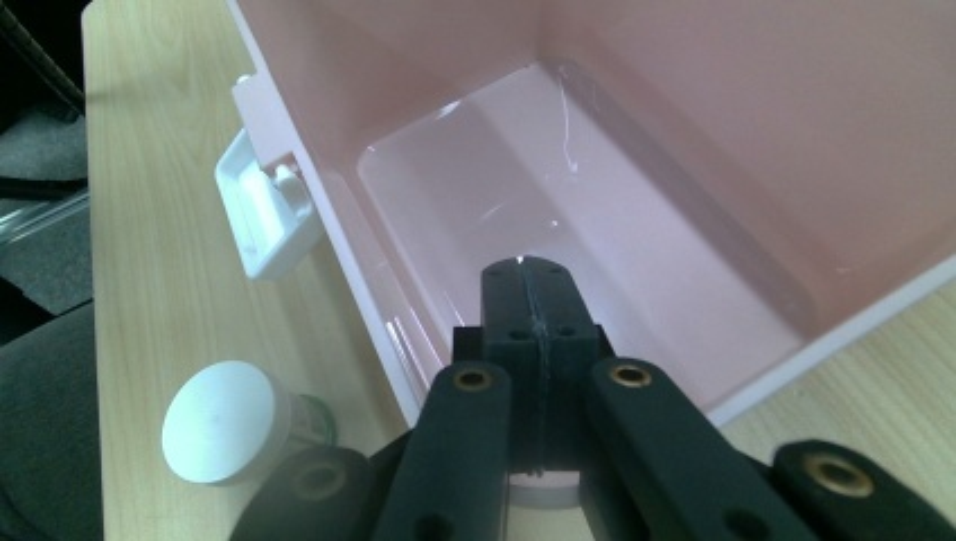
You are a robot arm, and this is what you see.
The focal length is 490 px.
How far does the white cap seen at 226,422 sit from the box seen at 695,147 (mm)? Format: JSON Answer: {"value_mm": 238}
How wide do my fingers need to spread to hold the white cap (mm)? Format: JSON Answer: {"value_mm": 42}
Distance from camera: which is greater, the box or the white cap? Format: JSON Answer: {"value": "box"}
